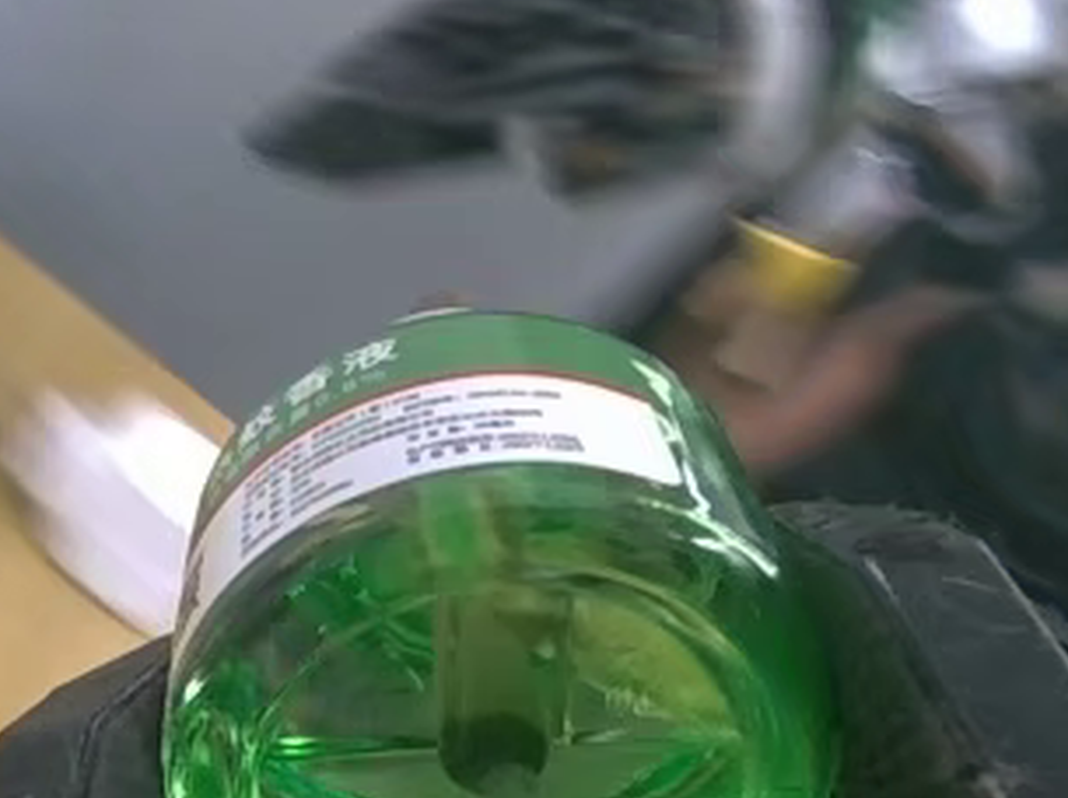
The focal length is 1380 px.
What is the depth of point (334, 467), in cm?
8.7
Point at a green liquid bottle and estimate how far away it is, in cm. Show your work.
Position in the image: (502, 712)
Edge pixels: (176, 654), (821, 654)
Size in the image = 821 - 176 = 645 px
True size: about 4.0 cm
Depth = focal length * true size / size in the image = 1380 * 4.0 / 645 = 8.6 cm
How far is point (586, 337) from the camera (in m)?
0.100
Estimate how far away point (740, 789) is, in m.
0.088
